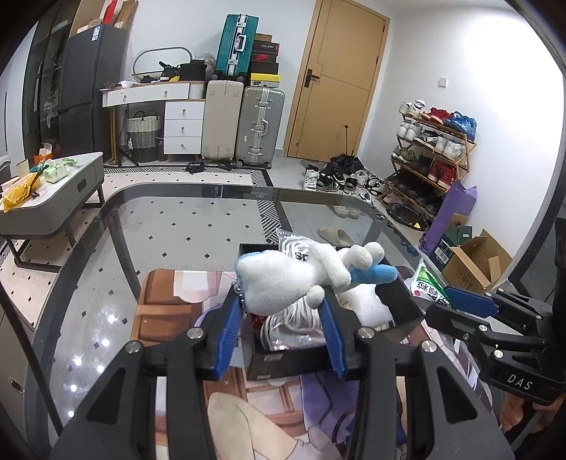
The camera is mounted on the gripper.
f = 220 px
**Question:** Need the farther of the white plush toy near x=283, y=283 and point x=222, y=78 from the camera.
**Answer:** Probably point x=222, y=78.

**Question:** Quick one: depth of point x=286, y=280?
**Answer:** I'd say 11.2 centimeters.

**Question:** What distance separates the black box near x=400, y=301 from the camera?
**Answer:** Close to 21.2 centimeters.

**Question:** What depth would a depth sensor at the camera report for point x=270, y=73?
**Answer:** Estimated at 147.5 centimeters.

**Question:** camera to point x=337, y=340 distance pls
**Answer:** Around 7.7 centimeters.

